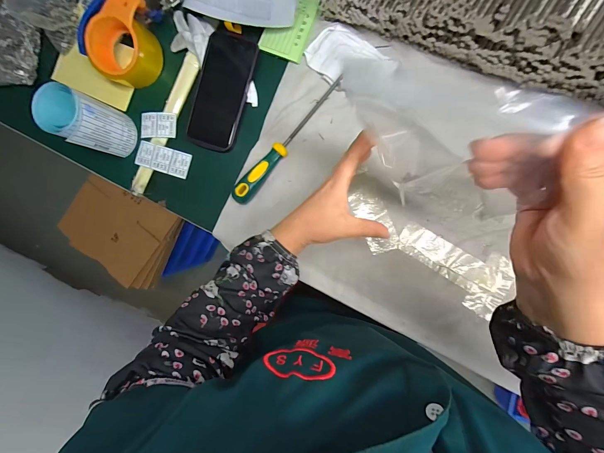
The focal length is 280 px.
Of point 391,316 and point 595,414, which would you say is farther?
point 391,316

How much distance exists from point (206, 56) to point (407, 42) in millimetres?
301

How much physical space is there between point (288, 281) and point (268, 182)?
17.7 cm

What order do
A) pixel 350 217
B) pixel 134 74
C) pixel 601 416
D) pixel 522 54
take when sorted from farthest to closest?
pixel 134 74 > pixel 522 54 > pixel 350 217 > pixel 601 416

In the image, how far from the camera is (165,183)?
45.4 centimetres

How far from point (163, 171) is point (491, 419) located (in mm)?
494

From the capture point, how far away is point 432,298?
1.347 ft

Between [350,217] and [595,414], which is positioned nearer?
[595,414]

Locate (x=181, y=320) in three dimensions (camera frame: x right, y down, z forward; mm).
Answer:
(-119, 93, 277)

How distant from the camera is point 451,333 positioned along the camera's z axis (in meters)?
0.400

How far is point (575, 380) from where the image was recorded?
0.575 feet

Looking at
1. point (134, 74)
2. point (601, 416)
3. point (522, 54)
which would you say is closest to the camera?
point (601, 416)

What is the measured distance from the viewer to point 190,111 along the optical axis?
44.5cm

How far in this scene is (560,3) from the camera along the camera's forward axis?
0.259m

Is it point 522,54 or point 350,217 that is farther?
point 522,54

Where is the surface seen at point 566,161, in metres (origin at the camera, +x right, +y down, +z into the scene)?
(0.142, -0.035, 0.150)

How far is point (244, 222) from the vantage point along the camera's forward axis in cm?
43.9

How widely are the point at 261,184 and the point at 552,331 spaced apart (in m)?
0.358

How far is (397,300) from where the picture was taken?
0.419 metres

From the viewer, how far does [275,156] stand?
42.0 centimetres

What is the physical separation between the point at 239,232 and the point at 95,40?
350 mm

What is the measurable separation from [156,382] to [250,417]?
113 millimetres

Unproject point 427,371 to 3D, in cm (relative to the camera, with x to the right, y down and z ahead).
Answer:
(9.4, 10.8, 20.9)
